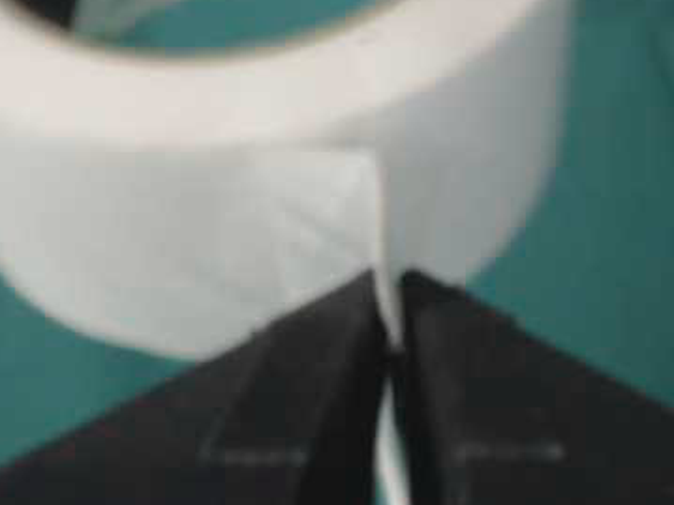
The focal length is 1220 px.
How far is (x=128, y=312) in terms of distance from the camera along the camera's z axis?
15.7 cm

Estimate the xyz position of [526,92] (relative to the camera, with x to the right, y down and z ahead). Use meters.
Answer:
(0.024, -0.020, 0.152)

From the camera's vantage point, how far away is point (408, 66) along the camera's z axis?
137mm

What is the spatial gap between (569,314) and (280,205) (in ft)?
0.69

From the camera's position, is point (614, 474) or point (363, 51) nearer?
point (614, 474)

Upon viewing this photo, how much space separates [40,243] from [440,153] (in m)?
0.05

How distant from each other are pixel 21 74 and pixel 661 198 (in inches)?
10.14

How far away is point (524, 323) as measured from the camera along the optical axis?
13.18 inches

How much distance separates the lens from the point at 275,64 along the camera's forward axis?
137mm

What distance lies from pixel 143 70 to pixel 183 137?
11 millimetres

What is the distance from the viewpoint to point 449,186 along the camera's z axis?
0.15 metres

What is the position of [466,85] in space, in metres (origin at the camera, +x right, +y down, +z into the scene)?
(0.015, -0.019, 0.140)

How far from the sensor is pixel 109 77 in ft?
0.45

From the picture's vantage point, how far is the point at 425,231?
0.500 feet

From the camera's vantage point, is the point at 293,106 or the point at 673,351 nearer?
the point at 293,106

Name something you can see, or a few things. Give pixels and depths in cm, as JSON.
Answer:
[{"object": "roll", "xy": [183, 199], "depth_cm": 13.9}]

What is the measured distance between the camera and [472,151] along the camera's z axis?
149 mm

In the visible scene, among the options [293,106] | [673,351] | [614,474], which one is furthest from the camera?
[673,351]
